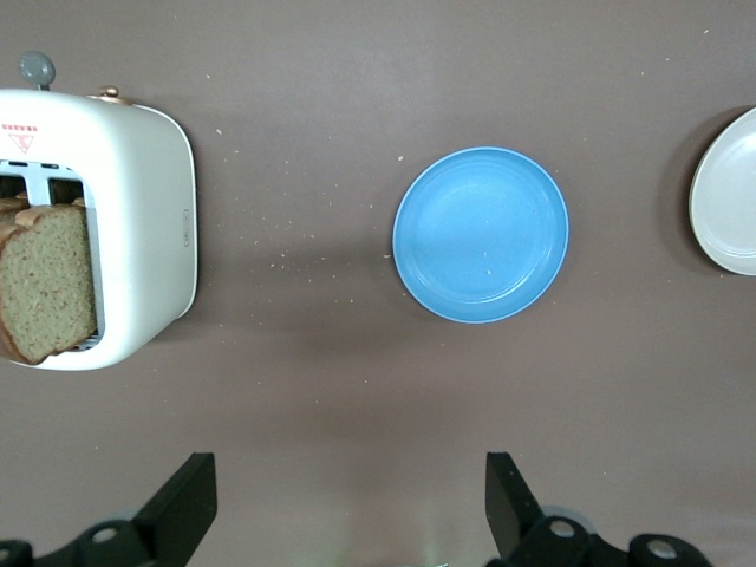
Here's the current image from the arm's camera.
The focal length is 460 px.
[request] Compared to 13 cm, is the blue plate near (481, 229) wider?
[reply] yes
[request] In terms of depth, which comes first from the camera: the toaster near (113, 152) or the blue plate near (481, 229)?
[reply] the toaster
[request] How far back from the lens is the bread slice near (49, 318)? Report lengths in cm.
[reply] 33 cm
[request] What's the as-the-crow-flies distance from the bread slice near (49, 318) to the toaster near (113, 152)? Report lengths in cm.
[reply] 13 cm
